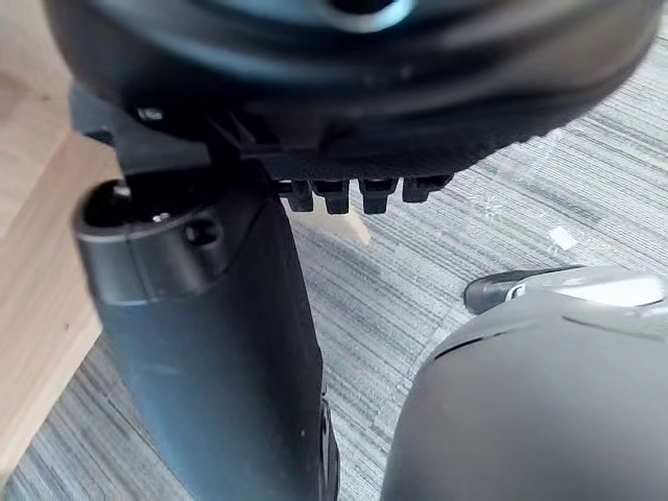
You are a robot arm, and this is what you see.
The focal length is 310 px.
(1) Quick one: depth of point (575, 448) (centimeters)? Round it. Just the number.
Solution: 12
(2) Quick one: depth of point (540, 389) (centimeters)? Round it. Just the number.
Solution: 15
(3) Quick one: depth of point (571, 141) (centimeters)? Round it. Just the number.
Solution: 55
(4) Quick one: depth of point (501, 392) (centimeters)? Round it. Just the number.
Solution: 16
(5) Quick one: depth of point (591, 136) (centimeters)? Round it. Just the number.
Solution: 54
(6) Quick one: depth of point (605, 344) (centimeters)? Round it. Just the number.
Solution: 17
